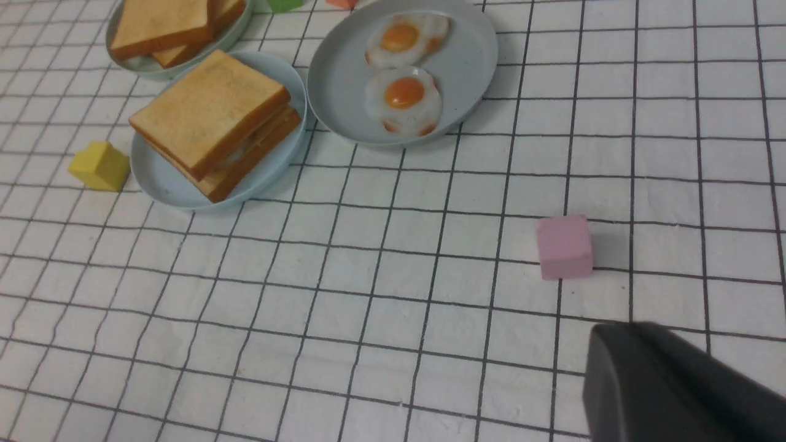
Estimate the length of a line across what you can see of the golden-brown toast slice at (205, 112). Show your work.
Real span ≈ 11.3 cm
Opposite edges: (163, 150), (254, 70)
Span in pixels = √((254 − 163)² + (150 − 70)²) = 121 px
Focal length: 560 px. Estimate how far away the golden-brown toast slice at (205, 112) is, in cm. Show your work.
Distance from the camera = focal length × real span / span in pixels = 560 × 11.3 / 121 = 52.3 cm
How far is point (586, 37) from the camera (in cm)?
50.7
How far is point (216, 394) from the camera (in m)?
0.43
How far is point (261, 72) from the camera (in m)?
0.53
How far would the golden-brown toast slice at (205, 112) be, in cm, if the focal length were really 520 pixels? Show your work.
Distance from the camera = focal length × real span / span in pixels = 520 × 11.3 / 121 = 48.6 cm
